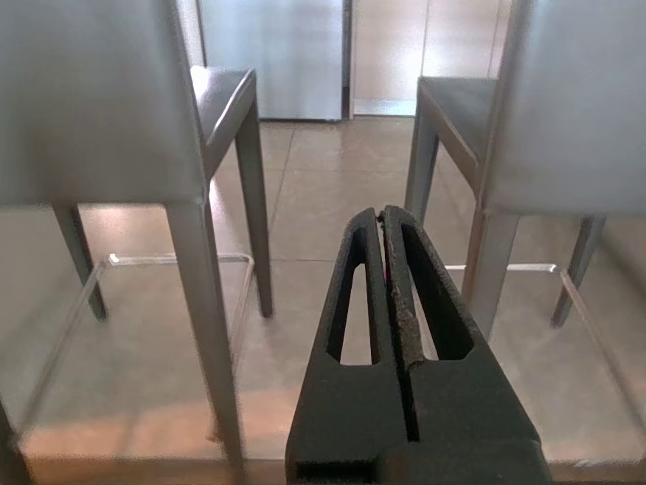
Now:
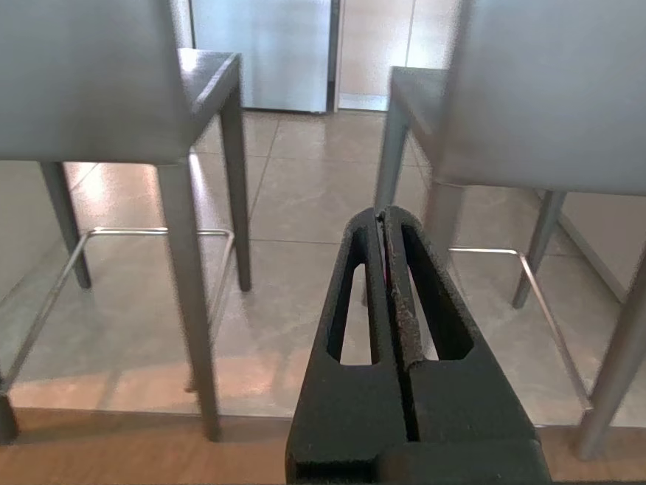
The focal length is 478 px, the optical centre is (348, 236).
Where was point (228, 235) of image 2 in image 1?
[247, 260]
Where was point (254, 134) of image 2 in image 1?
[268, 147]
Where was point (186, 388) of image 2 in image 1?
[210, 436]
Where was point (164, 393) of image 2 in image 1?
[186, 436]
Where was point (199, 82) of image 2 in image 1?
[213, 106]
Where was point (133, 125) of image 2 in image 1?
[142, 165]
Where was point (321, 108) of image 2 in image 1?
[336, 115]
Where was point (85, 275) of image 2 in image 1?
[101, 306]
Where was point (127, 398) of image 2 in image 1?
[149, 443]
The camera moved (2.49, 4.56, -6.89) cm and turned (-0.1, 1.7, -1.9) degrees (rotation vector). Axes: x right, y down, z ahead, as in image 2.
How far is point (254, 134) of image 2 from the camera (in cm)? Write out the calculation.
In image 1: (268, 147)
Lens distortion: small
Corrected for the turn = (268, 147) rotated by (0.1, -1.7, 1.9) degrees = (256, 143)
Parallax in y = 143 − 134 = 9 px, too small to triangulate
Depth ≈ 209.6 cm
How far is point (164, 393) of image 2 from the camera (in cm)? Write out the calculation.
In image 1: (186, 436)
Lens distortion: small
Corrected for the turn = (186, 436) rotated by (0.1, -1.7, 1.9) degrees = (164, 431)
Parallax in y = 431 − 393 = 38 px
Pixels from centre = 431 − 236 = 195 px
Depth = (focal length × move down − pixels from centre × move ahead) / parallax = (478 × 4.56 − 195 × (-6.89)) / 38 = (2179.68 − (-1343.55)) / 38 = 3523.23 / 38 = 92.7 cm
